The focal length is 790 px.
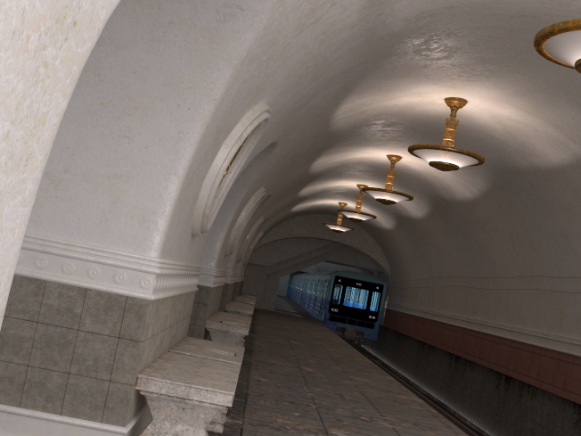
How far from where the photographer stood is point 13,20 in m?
1.63

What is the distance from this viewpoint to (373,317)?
98.1ft

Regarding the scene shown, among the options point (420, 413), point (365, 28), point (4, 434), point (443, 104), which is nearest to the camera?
point (4, 434)

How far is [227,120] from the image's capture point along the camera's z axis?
550cm

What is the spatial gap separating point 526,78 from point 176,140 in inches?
213

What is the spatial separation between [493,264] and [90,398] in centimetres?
1281

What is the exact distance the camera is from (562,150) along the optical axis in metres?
10.4

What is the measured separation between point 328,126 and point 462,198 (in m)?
5.75

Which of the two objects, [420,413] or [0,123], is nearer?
[0,123]

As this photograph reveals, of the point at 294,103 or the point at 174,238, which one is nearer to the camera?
the point at 174,238

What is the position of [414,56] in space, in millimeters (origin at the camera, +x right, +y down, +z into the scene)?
(1312, -1700, 8377)

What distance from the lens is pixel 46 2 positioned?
1.76 meters

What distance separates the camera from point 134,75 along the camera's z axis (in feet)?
15.3

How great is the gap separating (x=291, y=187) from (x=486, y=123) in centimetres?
684

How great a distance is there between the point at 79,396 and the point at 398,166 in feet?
40.0

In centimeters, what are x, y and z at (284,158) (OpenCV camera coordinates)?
(-8, -87, 1156)

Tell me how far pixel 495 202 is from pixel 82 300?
10.8 m

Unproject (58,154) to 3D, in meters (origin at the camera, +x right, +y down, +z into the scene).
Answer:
(-1.42, -0.39, 4.84)

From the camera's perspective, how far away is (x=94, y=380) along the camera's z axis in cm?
477

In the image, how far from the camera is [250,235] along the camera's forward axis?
708 inches

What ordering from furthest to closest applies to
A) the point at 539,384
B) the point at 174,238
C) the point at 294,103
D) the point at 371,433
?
the point at 539,384 → the point at 294,103 → the point at 371,433 → the point at 174,238

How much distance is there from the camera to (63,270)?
481 centimetres

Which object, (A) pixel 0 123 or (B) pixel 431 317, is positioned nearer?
(A) pixel 0 123
